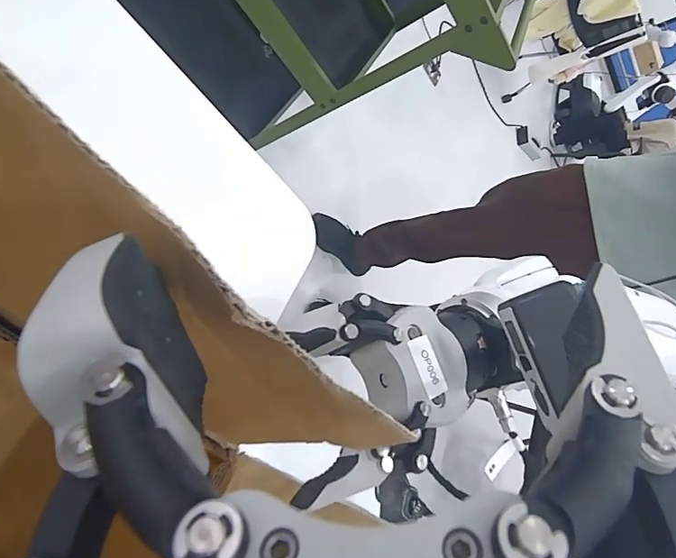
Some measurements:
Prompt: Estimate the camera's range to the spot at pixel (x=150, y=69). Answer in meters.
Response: 0.395 meters or so.

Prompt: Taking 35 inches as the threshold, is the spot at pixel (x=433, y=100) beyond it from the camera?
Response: Yep

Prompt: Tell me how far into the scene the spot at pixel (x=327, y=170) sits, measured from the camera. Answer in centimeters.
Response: That's 144.6 centimeters.

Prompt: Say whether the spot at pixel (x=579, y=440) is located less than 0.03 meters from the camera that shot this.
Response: Nope

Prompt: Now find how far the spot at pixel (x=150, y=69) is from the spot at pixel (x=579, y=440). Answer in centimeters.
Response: About 44.7 centimeters.

